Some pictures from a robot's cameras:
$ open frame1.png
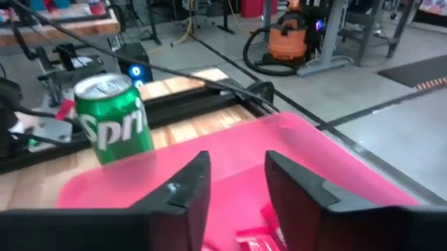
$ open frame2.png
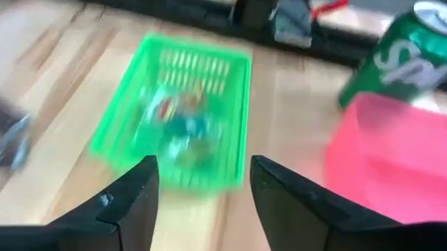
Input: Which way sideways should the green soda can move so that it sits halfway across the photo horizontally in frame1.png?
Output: right
